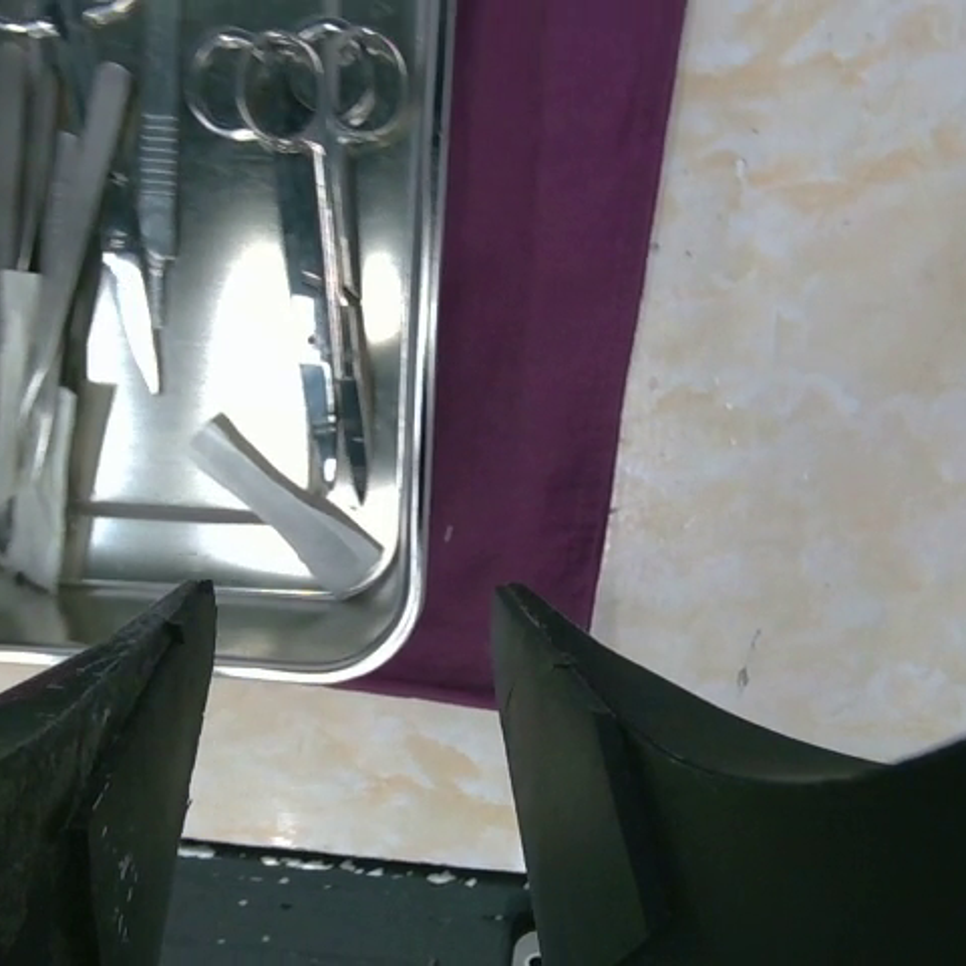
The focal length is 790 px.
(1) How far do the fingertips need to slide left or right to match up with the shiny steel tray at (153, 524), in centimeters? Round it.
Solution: Left 7 cm.
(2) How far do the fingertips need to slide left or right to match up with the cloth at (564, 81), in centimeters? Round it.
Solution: Right 6 cm.
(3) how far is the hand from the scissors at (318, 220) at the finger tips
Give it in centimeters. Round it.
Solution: 13 cm.
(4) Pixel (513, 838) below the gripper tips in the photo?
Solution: Yes.
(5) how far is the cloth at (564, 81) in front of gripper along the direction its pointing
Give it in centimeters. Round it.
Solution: 15 cm.
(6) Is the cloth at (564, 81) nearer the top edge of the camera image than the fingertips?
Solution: Yes.
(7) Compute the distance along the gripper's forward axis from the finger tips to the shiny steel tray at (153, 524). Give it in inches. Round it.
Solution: 3 in.
